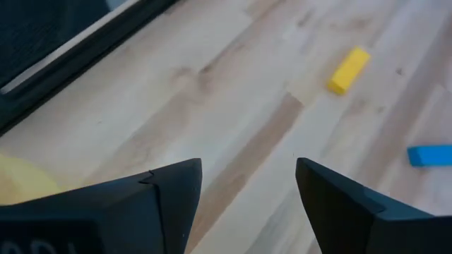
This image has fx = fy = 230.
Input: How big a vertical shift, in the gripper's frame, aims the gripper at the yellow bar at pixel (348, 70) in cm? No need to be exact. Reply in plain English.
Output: Looks like 3 cm up.
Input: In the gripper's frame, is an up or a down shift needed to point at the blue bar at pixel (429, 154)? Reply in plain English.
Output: Move the gripper down.
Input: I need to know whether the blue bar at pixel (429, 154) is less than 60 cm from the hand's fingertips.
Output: Yes
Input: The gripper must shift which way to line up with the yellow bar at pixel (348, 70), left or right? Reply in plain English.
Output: I'd say right.
